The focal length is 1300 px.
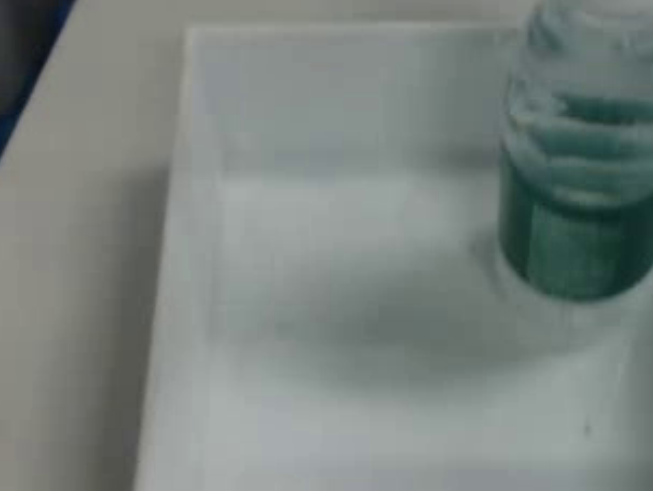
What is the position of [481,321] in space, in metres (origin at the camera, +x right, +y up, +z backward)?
(0.059, -0.029, -0.498)

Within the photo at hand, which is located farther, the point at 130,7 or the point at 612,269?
the point at 130,7

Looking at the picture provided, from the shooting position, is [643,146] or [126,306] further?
[126,306]

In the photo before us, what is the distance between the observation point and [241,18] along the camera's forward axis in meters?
0.60

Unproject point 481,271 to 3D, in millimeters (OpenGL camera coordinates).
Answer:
(61, -10, -511)

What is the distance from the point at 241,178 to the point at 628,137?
188 mm

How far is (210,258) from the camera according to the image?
50.9 centimetres

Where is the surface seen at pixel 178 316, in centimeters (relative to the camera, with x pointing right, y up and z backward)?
(-5.0, -2.5, -45.4)

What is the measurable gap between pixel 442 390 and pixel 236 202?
0.389 ft

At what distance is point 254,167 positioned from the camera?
543mm

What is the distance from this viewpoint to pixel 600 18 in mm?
382

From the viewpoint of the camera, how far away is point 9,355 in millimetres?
514

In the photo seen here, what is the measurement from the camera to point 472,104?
0.53 m

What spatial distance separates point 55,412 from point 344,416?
0.11 m

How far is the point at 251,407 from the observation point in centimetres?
48.6

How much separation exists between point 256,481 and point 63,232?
14.0 centimetres

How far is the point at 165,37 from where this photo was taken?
599 mm

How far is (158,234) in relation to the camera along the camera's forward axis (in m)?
0.54

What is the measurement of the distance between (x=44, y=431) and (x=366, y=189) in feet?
0.51

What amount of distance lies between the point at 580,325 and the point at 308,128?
140 millimetres
